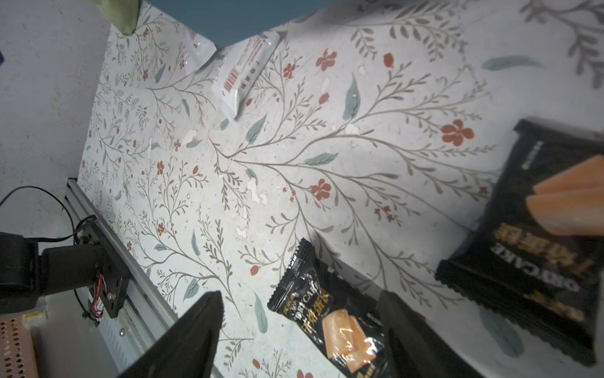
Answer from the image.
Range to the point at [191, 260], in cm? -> 24 cm from the camera.
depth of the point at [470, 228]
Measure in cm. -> Depth: 11 cm.
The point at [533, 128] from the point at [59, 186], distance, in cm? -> Around 82 cm.
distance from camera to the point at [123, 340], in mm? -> Its depth is about 304 mm.
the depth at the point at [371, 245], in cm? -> I'd estimate 14 cm.
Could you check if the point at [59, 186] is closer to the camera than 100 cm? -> yep
